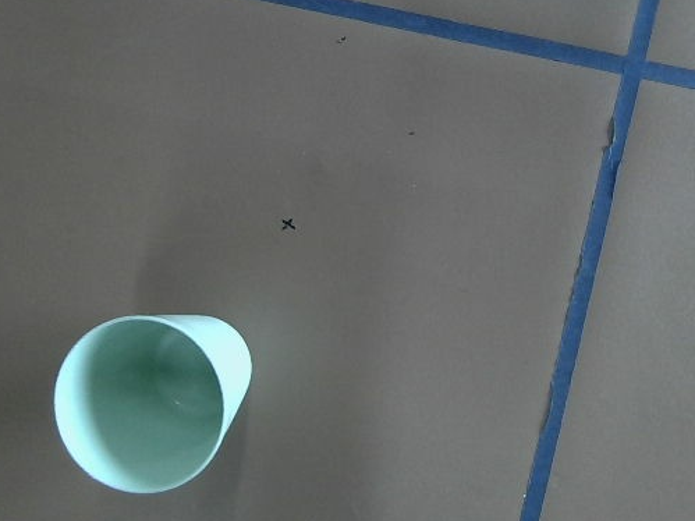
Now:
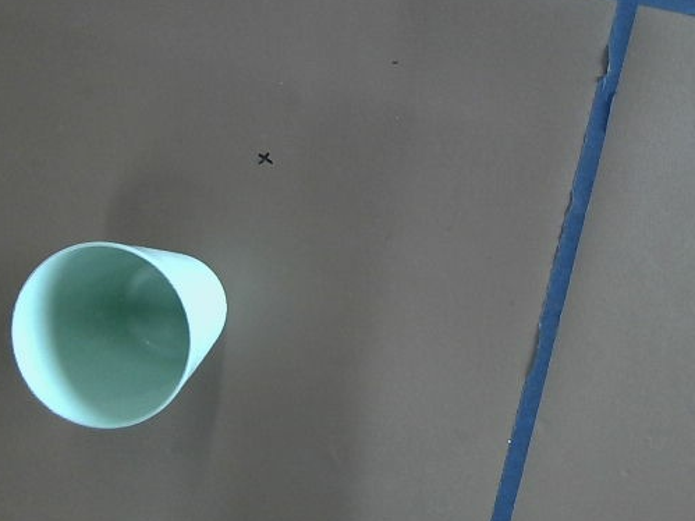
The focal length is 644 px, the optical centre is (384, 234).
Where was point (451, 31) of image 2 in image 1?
[465, 104]
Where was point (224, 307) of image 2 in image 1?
[250, 366]
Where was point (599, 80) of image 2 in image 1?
[605, 149]
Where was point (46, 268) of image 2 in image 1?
[87, 340]
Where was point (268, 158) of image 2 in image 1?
[291, 223]
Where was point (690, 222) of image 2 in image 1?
[694, 283]
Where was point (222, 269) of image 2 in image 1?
[247, 329]
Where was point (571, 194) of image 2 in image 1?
[581, 257]
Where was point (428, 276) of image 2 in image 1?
[444, 336]
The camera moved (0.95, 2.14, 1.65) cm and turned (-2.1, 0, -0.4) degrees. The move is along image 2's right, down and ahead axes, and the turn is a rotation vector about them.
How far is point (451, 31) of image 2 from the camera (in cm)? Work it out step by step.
Same point in image 1: (465, 104)
Lens distortion: small
Corrected for the turn = (465, 104) rotated by (2.1, 0, 0.4) degrees = (467, 80)
Disparity in y = 80 - 31 = 49 px
Pixels from centre = 80 - 234 = -154 px
Depth = (focal length * move down - pixels from centre * move ahead) / disparity = (644 * 2.14 - (-154) * 1.65) / 49 = (1378.16 - (-254.1)) / 49 = 1632.26 / 49 = 33.3 cm
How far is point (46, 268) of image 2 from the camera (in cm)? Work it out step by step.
Same point in image 1: (87, 340)
Lens distortion: small
Corrected for the turn = (87, 340) rotated by (2.1, 0, 0.4) degrees = (88, 314)
Disparity in y = 314 - 268 = 46 px
Pixels from centre = 314 - 234 = 80 px
Depth = (focal length * move down - pixels from centre * move ahead) / disparity = (644 * 2.14 - 80 * 1.65) / 46 = (1378.16 - 132) / 46 = 1246.16 / 46 = 27.1 cm
